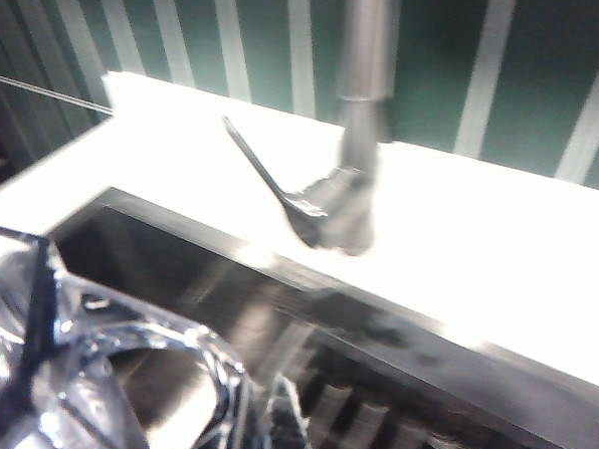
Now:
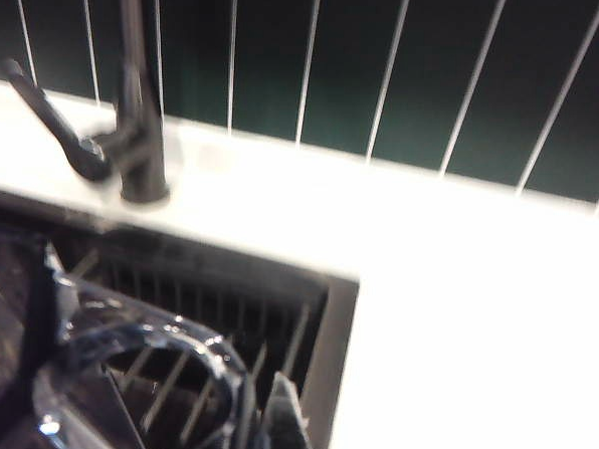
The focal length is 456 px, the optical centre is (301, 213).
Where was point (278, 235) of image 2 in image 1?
[535, 324]
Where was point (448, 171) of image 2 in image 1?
out of view
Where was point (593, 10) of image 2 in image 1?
out of view
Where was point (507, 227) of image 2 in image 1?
out of view
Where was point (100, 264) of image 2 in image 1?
[307, 342]
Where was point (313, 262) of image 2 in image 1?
[595, 384]
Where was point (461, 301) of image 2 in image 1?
out of view
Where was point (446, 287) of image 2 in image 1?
out of view
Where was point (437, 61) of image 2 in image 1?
out of view
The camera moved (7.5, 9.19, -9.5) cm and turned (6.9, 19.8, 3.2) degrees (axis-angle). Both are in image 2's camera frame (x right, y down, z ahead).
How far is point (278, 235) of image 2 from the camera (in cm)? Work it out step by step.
In image 1: (535, 324)
Lens distortion: small
Corrected for the turn = (535, 324) rotated by (-6.9, -19.8, -3.2) degrees = (371, 361)
Shift in y = 361 − 235 = 126 px
Pixels from centre = 361 − 213 = 148 px
Depth = (focal length × move down − pixels from centre × move ahead) / shift = (456 × 9.19 − 148 × (-9.5)) / 126 = (4190.64 − (-1406)) / 126 = 5596.64 / 126 = 44.4 cm
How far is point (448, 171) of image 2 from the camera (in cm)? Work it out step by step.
In image 1: out of view, so can't triangulate
Depth by eye ≈ 46.7 cm
